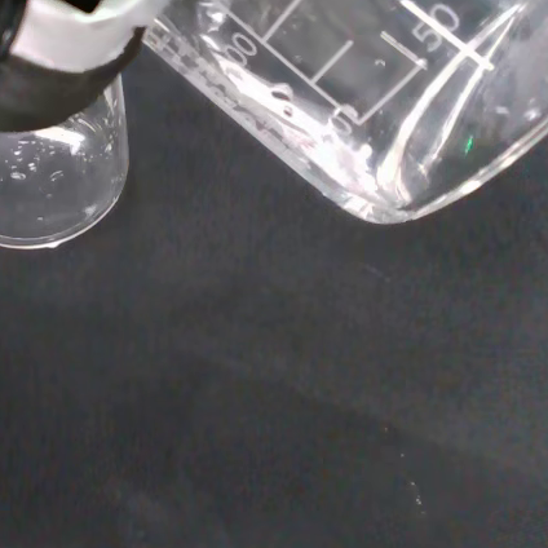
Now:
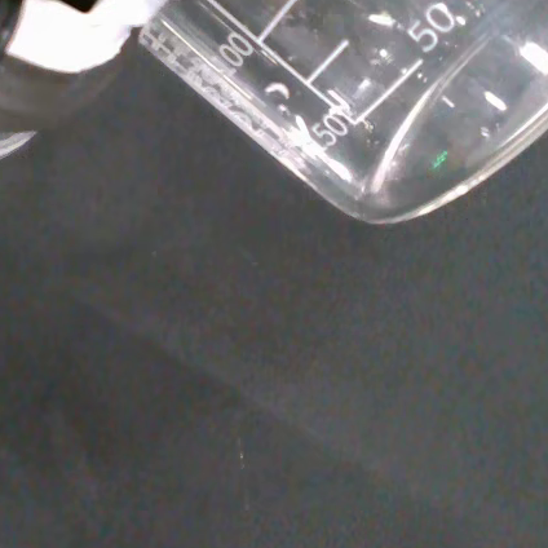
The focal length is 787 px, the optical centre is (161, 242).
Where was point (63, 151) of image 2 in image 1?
[151, 210]
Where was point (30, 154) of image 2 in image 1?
[116, 220]
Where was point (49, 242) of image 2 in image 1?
[149, 300]
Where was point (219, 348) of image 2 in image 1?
[362, 380]
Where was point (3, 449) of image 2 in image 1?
[129, 525]
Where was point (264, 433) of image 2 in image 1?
[442, 471]
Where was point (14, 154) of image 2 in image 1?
[101, 222]
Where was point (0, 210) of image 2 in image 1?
[95, 278]
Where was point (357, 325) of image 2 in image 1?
[536, 326]
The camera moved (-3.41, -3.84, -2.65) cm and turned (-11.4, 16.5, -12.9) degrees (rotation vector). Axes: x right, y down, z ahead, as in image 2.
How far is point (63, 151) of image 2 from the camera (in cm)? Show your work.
Same point in image 1: (151, 210)
Lens distortion: small
Corrected for the turn = (151, 210) rotated by (11.4, -16.5, 12.9) degrees = (-59, 16)
Shift in y = 16 − 151 = -135 px
Pixels from centre = 16 − 242 = -226 px
Depth = (focal length × move down − pixels from centre × move ahead) / shift = (787 × (-3.84) − (-226) × (-2.65)) / (-135) = (-3022.08 − 598.9) / (-135) = -3620.98 / (-135) = 26.8 cm
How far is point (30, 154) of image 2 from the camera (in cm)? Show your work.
Same point in image 1: (116, 220)
Lens distortion: small
Corrected for the turn = (116, 220) rotated by (11.4, -16.5, 12.9) degrees = (-100, 17)
Shift in y = 17 − 154 = -137 px
Pixels from centre = 17 − 242 = -225 px
Depth = (focal length × move down − pixels from centre × move ahead) / shift = (787 × (-3.84) − (-225) × (-2.65)) / (-137) = (-3022.08 − 596.25) / (-137) = -3618.33 / (-137) = 26.4 cm
